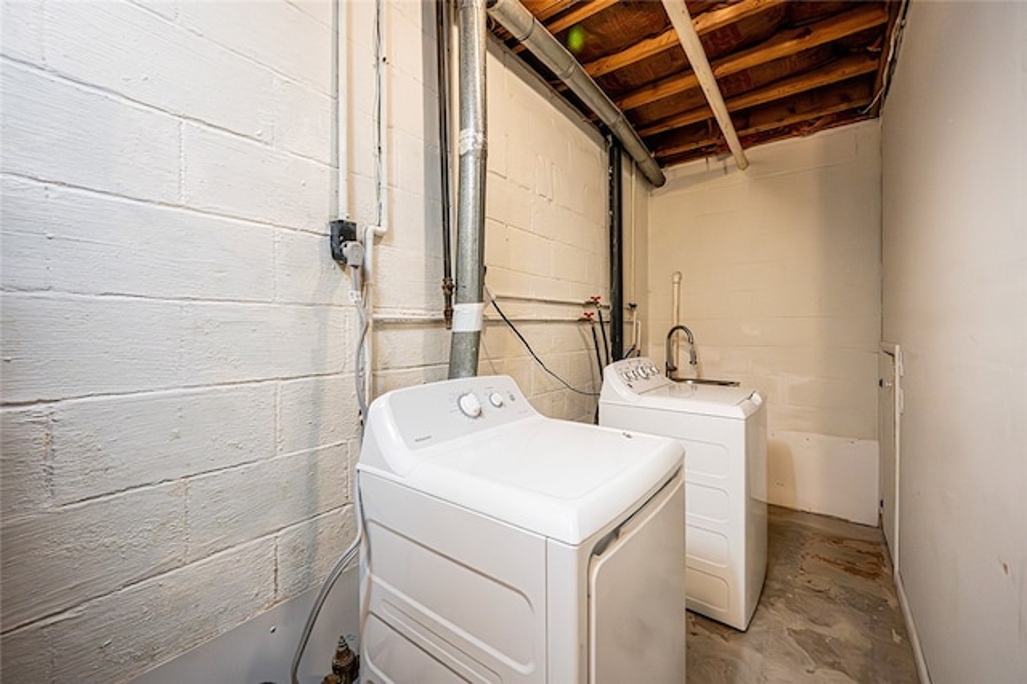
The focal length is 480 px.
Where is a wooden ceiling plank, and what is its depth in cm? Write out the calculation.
Location: (780, 118)
Endpoints: (653, 154), (872, 92)
Span in pixels = sqrt((872 - 653)**2 + (154 - 92)**2) = 228 px
Real span ~ 127.8 cm
Depth = focal length * real span / span in pixels = 480 * 127.8 / 228 = 269.1 cm
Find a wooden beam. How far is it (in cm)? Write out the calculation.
Location: (772, 92)
Endpoints: (639, 134), (876, 60)
Span in pixels = sqrt((876 - 639)**2 + (134 - 60)**2) = 248 px
Real span ~ 125.1 cm
Depth = focal length * real span / span in pixels = 480 * 125.1 / 248 = 242.1 cm
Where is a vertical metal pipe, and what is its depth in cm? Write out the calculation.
Location: (617, 252)
Endpoints: (615, 138), (617, 360)
Span in pixels = sqrt((617 - 615)**2 + (360 - 138)**2) = 222 px
Real span ~ 131.5 cm
Depth = focal length * real span / span in pixels = 480 * 131.5 / 222 = 284.3 cm
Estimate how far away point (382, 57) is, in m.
1.565
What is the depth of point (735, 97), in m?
2.639
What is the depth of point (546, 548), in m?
1.011
